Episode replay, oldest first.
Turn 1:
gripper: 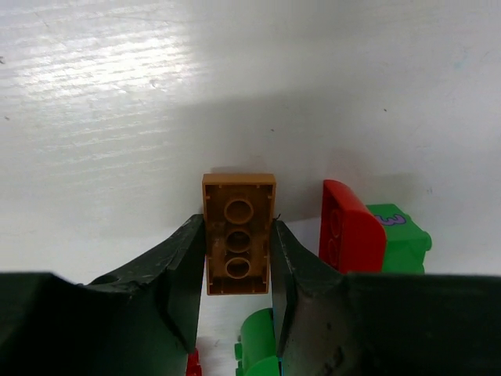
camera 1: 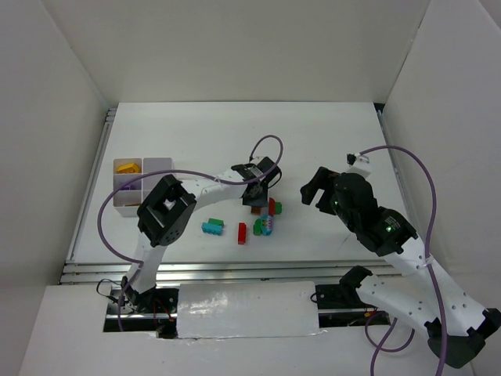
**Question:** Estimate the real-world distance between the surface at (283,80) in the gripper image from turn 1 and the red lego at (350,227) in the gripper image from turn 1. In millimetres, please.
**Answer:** 66 mm

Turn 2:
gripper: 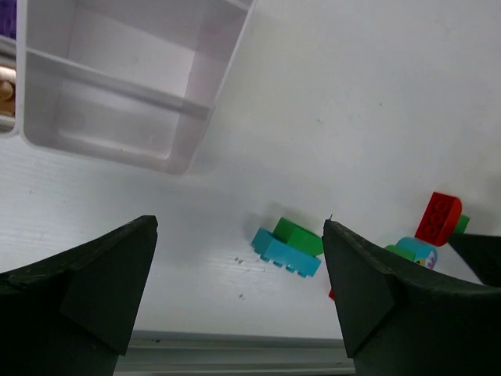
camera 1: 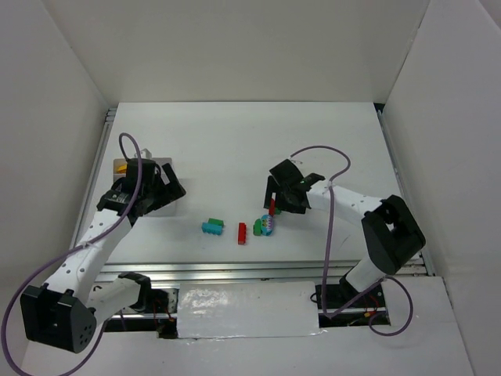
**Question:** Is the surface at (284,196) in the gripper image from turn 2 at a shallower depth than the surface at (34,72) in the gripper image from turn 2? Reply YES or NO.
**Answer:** NO

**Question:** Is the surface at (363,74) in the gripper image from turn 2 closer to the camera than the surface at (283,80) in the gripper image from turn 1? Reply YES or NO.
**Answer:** NO

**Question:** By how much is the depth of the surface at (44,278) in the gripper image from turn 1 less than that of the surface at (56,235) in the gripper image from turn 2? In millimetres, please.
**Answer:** 211 mm

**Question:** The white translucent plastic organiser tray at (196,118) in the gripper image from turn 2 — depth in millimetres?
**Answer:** 199 mm

